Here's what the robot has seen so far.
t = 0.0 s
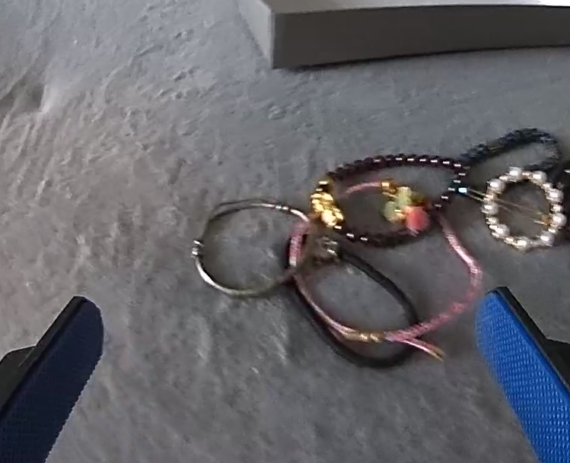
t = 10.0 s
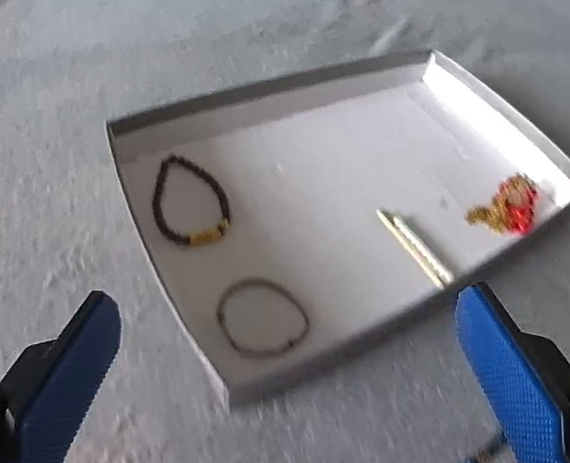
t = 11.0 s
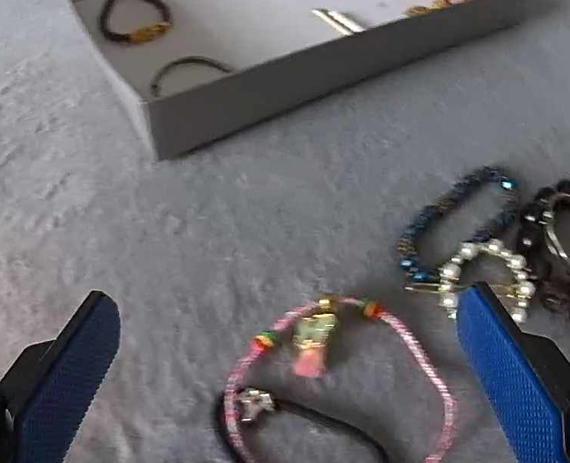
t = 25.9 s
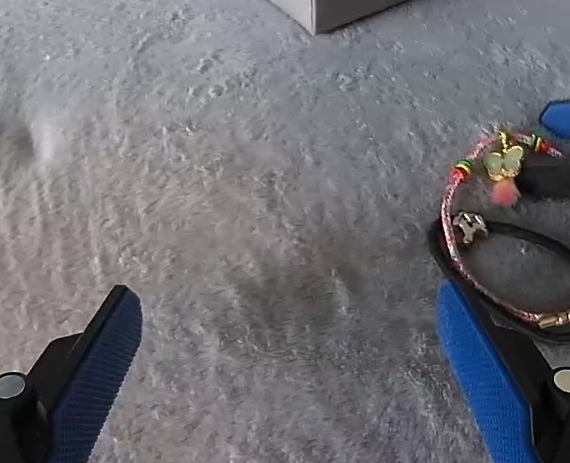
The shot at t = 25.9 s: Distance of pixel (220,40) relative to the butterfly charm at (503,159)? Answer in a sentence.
They're about 13.5 cm apart.
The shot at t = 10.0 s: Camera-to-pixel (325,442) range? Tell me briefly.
20.6 cm, roughly.
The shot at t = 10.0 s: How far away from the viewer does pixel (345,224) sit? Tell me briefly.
29.1 cm, roughly.
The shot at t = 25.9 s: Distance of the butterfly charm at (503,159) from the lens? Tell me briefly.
15.7 cm from the camera.
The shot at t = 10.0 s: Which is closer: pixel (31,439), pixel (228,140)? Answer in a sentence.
That's pixel (31,439).
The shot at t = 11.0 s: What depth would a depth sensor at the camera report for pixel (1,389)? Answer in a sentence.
It's roughly 7.3 cm from the lens.
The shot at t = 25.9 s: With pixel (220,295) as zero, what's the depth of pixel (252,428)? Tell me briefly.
-2.1 cm, approximately.
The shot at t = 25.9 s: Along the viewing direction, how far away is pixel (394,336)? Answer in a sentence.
Its depth is about 13.2 cm.
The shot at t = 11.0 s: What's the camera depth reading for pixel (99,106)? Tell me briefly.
22.5 cm from the camera.
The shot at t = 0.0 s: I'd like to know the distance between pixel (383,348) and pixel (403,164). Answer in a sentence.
It comes to 9.4 cm.
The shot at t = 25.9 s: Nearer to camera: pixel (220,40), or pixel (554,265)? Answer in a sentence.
Pixel (554,265) is closer to the camera.
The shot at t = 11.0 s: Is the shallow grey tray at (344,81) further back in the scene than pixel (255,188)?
Yes
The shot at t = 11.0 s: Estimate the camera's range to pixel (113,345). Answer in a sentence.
It's 11.1 cm away.
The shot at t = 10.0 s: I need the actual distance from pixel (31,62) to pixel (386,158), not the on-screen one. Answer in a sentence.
It comes to 32.6 cm.
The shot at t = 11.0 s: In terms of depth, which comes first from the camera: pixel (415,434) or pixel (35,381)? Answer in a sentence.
Pixel (35,381) is nearer.
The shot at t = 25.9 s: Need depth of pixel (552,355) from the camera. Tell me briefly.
12.2 cm from the camera.
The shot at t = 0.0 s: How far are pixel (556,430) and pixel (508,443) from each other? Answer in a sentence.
I'd say 7.5 cm.
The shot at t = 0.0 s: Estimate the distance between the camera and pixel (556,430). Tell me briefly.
Roughly 7.1 cm.
